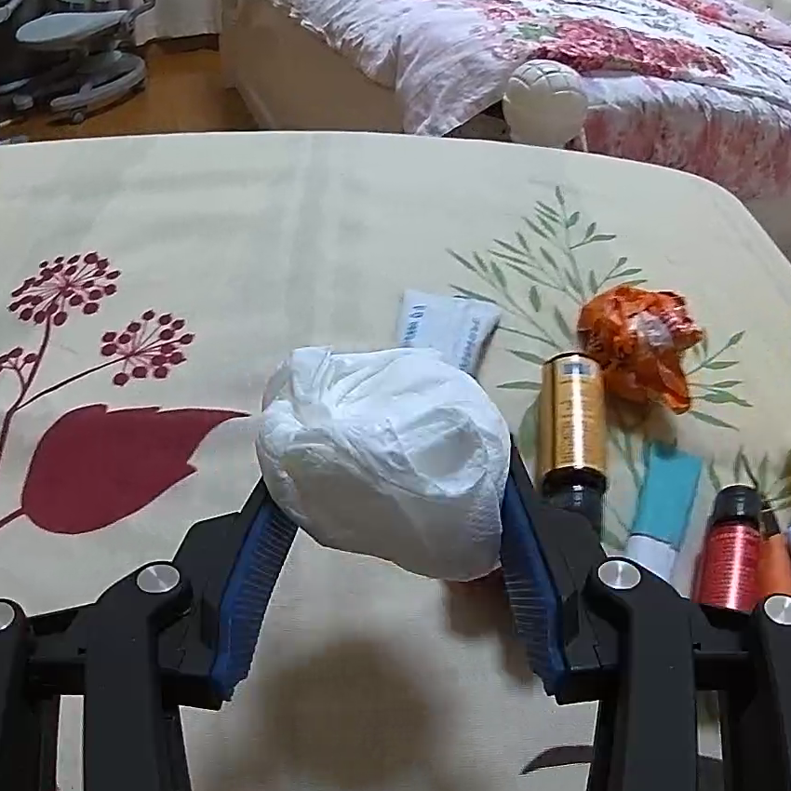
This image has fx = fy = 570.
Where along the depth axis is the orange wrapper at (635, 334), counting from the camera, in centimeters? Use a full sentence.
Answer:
The camera is separated from the orange wrapper at (635, 334) by 20.6 cm.
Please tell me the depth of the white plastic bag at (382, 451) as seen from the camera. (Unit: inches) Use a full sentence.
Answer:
Measured from the camera, the white plastic bag at (382, 451) is 3.8 in away.
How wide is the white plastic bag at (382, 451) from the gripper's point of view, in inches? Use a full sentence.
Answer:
The white plastic bag at (382, 451) has a width of 1.8 in.
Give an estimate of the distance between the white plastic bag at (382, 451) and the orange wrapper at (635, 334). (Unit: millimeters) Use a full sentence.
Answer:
Measured in 3D, the distance from the white plastic bag at (382, 451) to the orange wrapper at (635, 334) is 147 mm.
